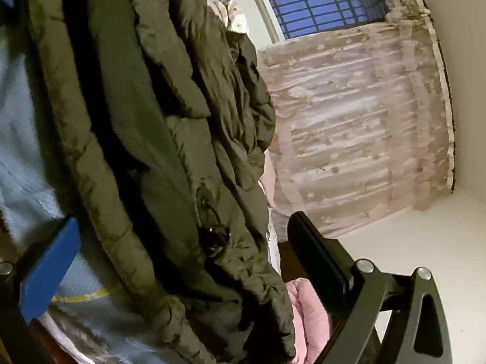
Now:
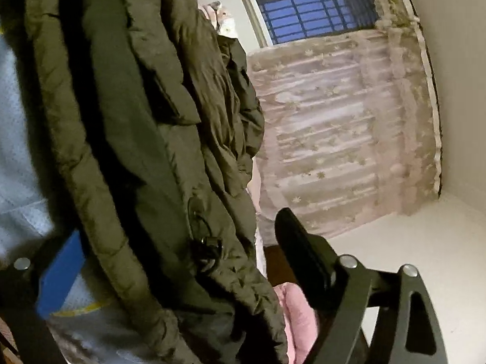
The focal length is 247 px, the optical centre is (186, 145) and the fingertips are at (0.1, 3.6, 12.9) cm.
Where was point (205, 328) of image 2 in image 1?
[211, 315]
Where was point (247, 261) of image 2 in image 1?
[257, 252]
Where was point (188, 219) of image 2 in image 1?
[196, 207]
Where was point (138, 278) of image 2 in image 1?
[142, 263]
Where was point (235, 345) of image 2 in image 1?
[242, 335]
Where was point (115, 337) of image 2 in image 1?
[123, 323]
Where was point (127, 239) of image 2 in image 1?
[132, 225]
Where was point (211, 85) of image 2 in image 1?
[221, 80]
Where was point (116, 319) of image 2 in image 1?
[124, 304]
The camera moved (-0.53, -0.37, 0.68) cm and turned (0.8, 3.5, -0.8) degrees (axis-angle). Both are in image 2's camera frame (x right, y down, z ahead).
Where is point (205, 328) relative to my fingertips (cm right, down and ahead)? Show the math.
Match in image 1: (211, 315)
Lens distortion: too large to triangulate
Estimated depth ≈ 13.6 cm
Right of the camera ≈ 1.3 cm
Down from the camera ≈ 12.7 cm
Offset = (right, down, depth) - fingertips = (1.3, 12.7, 13.6) - (0.1, 3.6, 12.9) = (1.2, 9.1, 0.7) cm
Would closing now pinch that exact spot? no
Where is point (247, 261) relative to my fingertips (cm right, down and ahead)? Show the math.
Match in image 1: (257, 252)
Lens distortion: too large to triangulate
Estimated depth ≈ 20.5 cm
Right of the camera ≈ 5.6 cm
Down from the camera ≈ 10.7 cm
Offset = (right, down, depth) - fingertips = (5.6, 10.7, 20.5) - (0.1, 3.6, 12.9) = (5.5, 7.1, 7.6) cm
Would closing now pinch that exact spot? no
